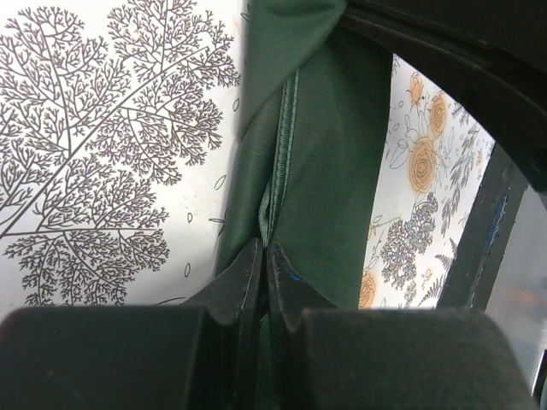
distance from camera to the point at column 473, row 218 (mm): 321
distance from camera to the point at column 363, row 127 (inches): 6.9
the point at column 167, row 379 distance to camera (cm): 3.0
